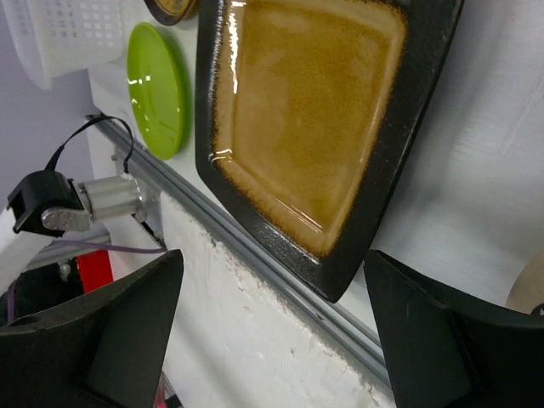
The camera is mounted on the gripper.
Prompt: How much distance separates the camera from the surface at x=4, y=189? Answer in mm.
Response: 686 mm

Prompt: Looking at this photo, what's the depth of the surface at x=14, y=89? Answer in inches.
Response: 24.8 in

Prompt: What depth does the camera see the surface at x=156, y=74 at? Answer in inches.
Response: 14.9 in

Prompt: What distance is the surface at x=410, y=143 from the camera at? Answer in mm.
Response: 153 mm

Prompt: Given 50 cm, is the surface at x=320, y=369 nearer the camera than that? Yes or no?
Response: yes

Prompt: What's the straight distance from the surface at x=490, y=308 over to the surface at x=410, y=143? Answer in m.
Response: 0.092 m

